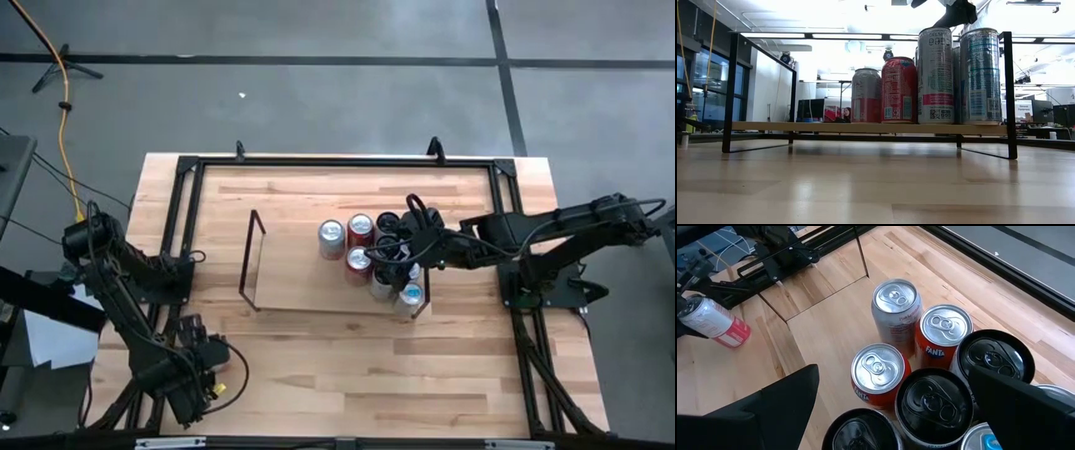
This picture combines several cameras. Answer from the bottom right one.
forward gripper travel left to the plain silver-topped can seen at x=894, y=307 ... 14 cm
